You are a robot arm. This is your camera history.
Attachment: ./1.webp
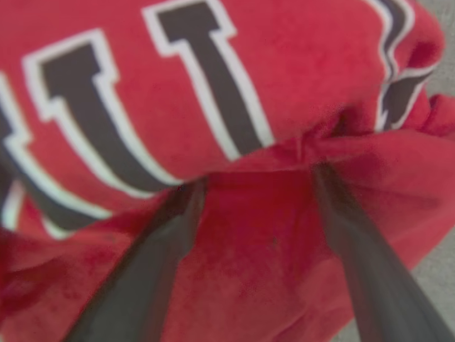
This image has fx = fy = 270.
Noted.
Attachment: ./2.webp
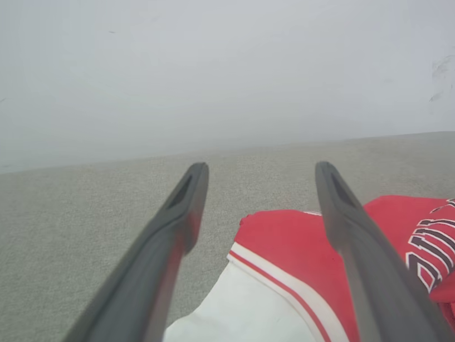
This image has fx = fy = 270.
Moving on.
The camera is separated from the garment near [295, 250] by 24.4 centimetres.
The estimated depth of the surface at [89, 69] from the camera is 53.5 centimetres.
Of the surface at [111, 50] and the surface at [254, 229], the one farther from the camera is the surface at [111, 50].
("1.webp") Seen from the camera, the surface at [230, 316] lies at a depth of 10.5 centimetres.
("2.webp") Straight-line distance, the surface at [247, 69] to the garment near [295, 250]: 44.8 centimetres.
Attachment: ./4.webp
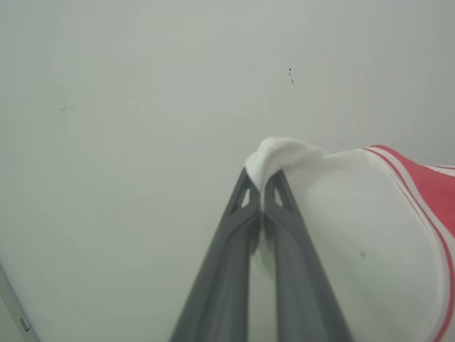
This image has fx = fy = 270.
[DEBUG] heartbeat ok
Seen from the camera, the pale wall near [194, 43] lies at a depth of 58.4 centimetres.
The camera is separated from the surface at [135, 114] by 62.3 centimetres.
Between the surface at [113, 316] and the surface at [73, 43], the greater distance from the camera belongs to the surface at [113, 316].
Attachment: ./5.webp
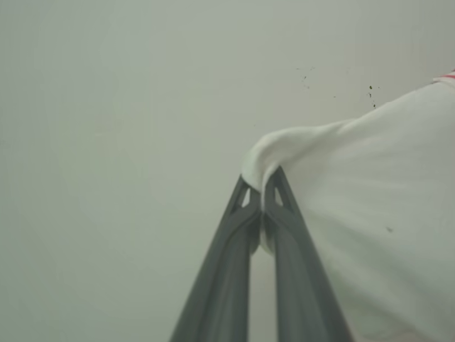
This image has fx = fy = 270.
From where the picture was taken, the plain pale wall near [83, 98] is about 40.8 centimetres away.
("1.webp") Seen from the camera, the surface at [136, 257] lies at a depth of 7.1 centimetres.
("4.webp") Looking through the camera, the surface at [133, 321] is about 72.8 centimetres away.
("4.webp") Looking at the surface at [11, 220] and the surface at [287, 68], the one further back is the surface at [11, 220].
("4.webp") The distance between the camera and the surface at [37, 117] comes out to 63.7 centimetres.
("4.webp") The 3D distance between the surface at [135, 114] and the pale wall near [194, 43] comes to 20.0 centimetres.
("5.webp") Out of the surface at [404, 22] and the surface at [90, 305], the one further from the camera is the surface at [90, 305].
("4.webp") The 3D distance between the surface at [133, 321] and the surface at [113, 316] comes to 5.1 centimetres.
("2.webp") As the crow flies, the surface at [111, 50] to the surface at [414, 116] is 81.2 centimetres.
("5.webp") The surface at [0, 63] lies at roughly 41.8 centimetres from the camera.
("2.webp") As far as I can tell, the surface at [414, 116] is 73.6 centimetres from the camera.
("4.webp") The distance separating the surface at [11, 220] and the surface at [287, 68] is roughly 71.7 centimetres.
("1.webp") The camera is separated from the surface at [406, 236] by 8.4 centimetres.
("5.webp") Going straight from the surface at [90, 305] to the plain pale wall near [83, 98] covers 29.1 centimetres.
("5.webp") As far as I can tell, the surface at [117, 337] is 41.2 centimetres from the camera.
